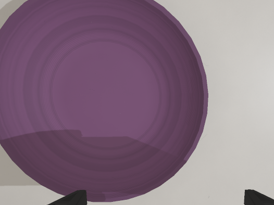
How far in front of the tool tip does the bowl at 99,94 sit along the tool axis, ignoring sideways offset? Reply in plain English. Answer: 2.4 inches ahead.
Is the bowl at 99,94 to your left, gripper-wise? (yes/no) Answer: yes
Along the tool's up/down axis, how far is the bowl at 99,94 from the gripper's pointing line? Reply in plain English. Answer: 2.1 inches up in the tool frame.
